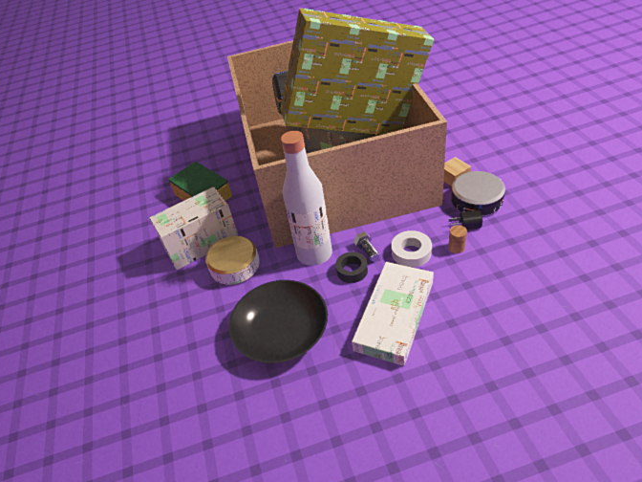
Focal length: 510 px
depth to the bowl at (278, 320)	76.8 cm
the can at (232, 260) observed depth	82.4 cm
pixel (15, 6)-pixel (257, 299) closer to camera	pixel (257, 299)
distance between pixel (459, 21) and pixel (318, 138)	65.7 cm
depth of the bolt at (366, 245)	83.3 cm
lens-to-pixel (363, 394) distance	67.4 cm
pixel (325, 243) distance from lens	82.0 cm
